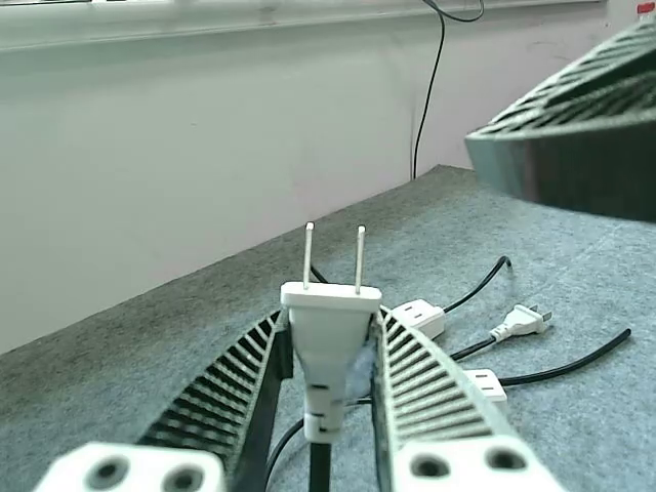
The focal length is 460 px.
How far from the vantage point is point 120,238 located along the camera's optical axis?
0.45m

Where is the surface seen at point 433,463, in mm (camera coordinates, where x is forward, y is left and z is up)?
(73, -17, -34)

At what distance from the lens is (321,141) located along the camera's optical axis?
585 millimetres

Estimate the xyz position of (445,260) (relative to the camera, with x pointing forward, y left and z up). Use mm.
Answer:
(457, -116, -14)

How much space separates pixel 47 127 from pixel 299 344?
0.37m

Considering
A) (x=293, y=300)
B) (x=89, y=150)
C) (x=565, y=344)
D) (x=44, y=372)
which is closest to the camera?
(x=293, y=300)

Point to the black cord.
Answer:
(321, 467)

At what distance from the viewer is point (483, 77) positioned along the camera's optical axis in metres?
0.78

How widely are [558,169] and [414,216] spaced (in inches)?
19.97

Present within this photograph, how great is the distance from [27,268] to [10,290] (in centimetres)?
2.3

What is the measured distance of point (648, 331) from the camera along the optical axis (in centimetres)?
32.4

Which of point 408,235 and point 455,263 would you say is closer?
point 455,263

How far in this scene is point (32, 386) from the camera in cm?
35.4

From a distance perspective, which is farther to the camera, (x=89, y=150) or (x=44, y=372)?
(x=89, y=150)

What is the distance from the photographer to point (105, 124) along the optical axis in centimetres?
41.4

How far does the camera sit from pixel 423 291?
0.41 meters

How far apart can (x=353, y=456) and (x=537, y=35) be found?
0.87 meters

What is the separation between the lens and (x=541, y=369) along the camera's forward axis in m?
0.30
